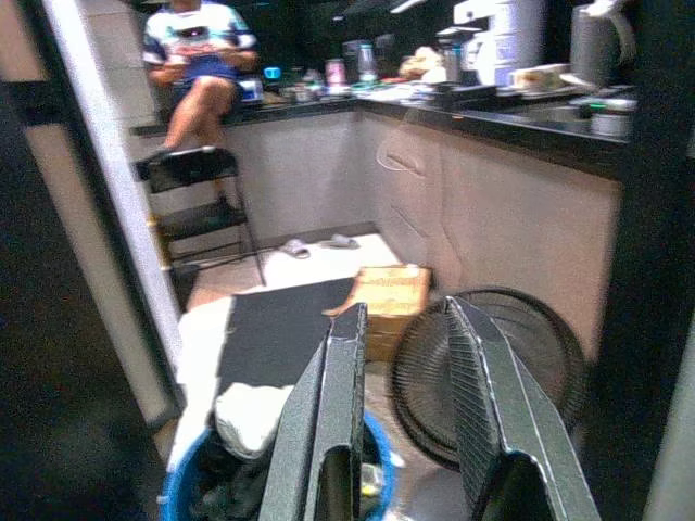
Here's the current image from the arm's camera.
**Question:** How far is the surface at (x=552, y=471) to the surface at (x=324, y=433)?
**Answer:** 33 mm.

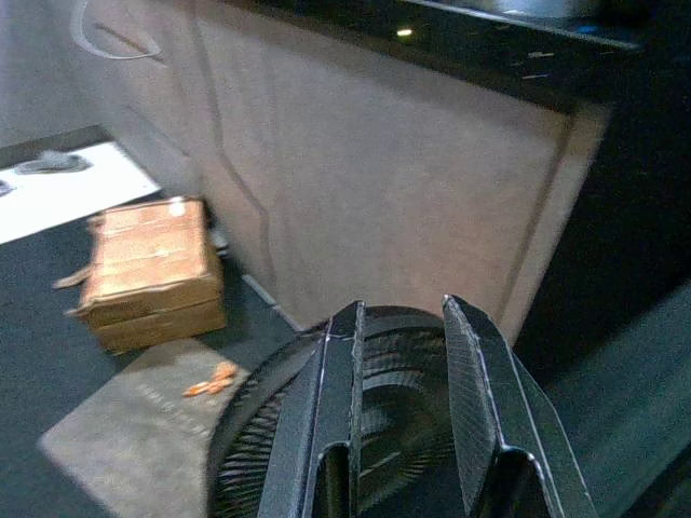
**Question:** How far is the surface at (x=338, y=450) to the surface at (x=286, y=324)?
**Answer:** 1084 mm.

